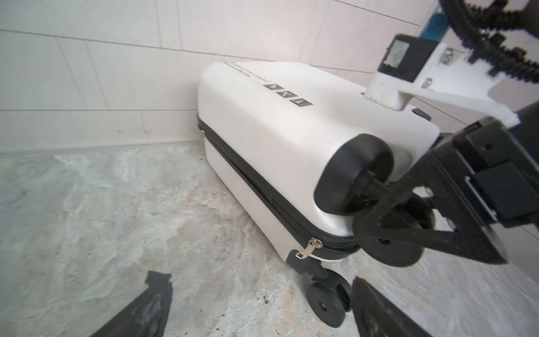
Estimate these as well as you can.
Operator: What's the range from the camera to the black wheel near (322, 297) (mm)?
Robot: About 258 millimeters.
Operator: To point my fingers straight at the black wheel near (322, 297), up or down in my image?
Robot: Down.
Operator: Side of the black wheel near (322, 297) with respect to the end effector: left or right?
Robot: Right.
